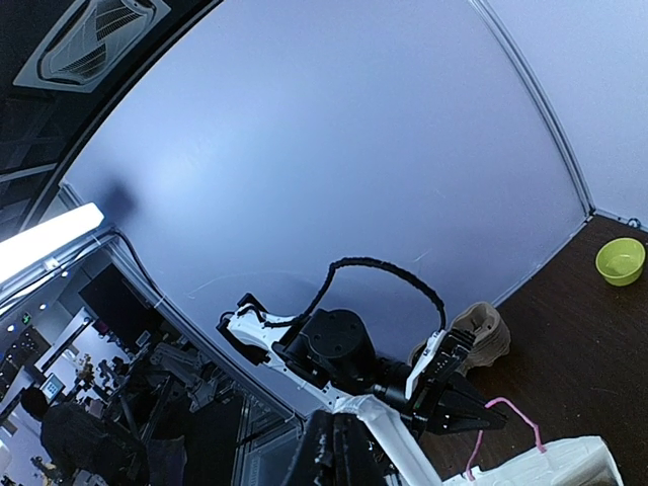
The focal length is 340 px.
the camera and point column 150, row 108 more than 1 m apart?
no
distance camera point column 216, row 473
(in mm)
about 2089 mm
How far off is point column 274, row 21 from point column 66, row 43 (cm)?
about 176.8 cm
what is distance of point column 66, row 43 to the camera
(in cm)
about 136.2 cm
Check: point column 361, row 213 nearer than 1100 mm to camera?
yes
